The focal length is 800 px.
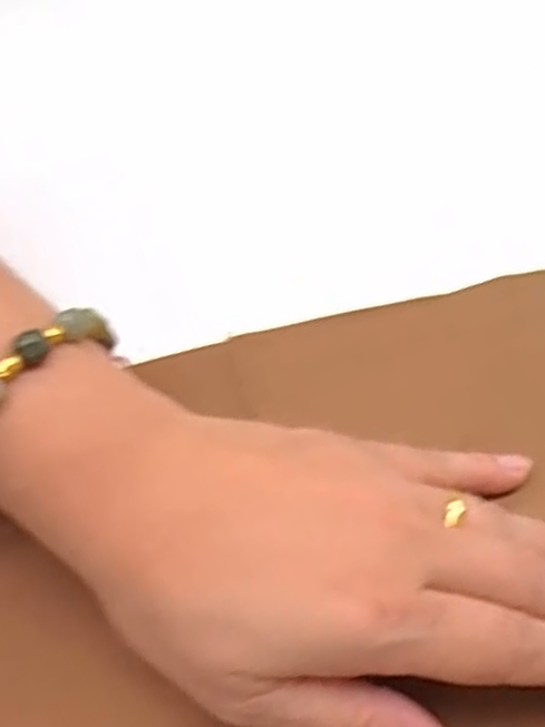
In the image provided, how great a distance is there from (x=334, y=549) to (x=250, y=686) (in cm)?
4.2

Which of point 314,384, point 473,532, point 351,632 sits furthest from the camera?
point 314,384

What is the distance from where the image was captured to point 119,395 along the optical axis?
230 mm

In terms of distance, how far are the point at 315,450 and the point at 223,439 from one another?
28 mm

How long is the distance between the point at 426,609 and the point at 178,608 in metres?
0.064

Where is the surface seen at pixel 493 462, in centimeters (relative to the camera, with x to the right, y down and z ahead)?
(7.3, 3.3, 26.7)

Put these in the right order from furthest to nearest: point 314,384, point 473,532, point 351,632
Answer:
point 314,384 → point 473,532 → point 351,632

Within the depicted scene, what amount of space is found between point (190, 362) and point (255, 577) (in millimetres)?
101

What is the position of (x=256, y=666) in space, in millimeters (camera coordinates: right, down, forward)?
(-4, 78, 204)

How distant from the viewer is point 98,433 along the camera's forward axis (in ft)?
0.728

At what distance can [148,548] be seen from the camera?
0.214 metres

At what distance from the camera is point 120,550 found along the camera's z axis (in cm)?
21.6

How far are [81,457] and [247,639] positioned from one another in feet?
0.218

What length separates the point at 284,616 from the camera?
0.202 metres

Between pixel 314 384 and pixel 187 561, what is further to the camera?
pixel 314 384

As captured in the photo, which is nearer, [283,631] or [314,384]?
[283,631]

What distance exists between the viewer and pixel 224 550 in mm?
209

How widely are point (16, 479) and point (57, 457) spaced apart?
13mm

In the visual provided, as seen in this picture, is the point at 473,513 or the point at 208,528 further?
the point at 473,513

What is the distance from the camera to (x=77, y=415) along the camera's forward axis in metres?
0.221

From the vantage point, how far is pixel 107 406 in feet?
0.741

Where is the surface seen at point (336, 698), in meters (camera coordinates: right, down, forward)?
(0.017, 0.089, 0.211)

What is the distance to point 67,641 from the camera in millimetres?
240
